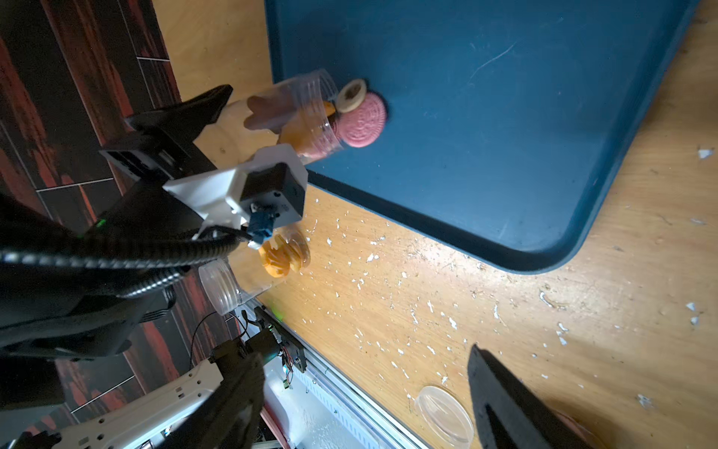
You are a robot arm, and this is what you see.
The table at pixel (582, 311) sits 6 in from the camera.
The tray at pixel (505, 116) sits 6 in from the camera.
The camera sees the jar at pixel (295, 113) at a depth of 7 in.
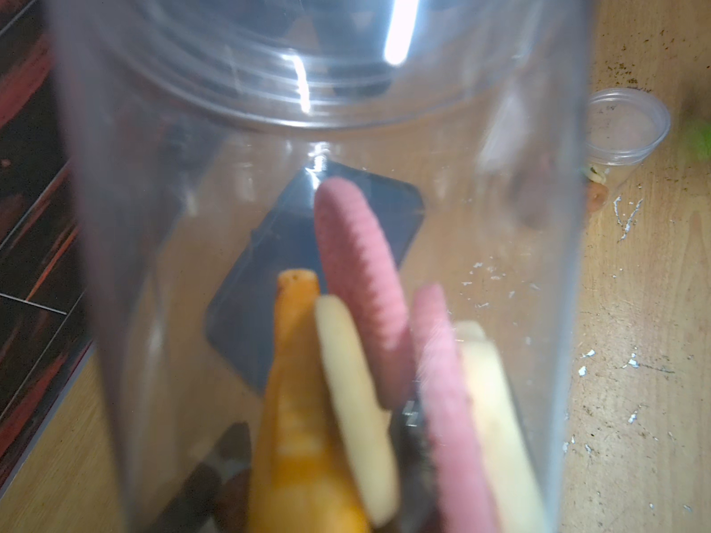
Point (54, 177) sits 15 in from the camera.
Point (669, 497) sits 10 in from the camera.
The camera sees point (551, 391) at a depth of 12 in.
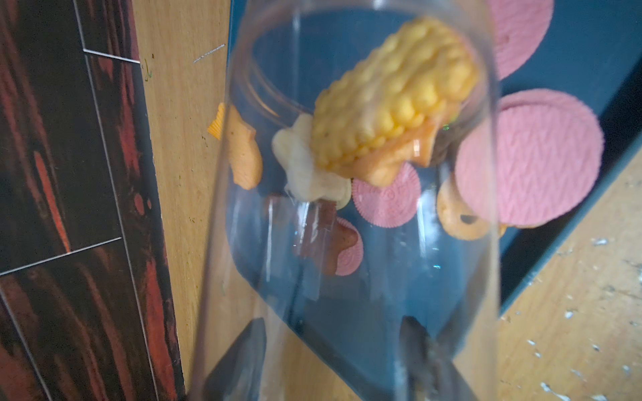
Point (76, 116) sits 10 in from the camera.
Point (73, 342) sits 12 in from the camera.
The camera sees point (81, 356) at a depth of 13 in.
